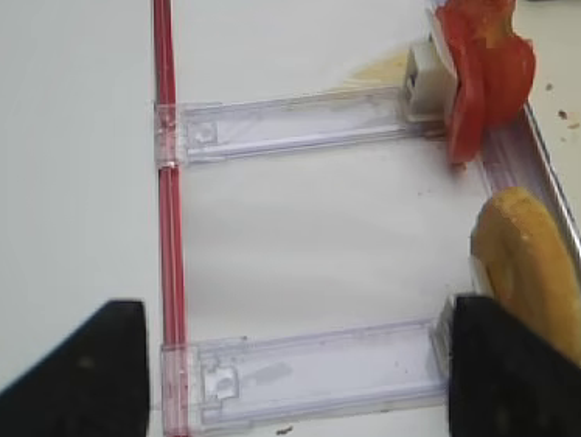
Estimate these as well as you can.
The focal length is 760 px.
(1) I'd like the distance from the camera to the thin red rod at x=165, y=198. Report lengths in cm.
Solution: 38.5 centimetres
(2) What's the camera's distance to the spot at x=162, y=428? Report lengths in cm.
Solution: 32.8 centimetres
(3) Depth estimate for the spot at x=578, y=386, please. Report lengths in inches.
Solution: 3.5 inches
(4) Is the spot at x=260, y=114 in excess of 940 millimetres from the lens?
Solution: Nope
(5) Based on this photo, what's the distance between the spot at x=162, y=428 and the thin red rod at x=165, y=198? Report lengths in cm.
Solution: 11.4 centimetres
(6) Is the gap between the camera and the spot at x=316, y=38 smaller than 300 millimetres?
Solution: Nope
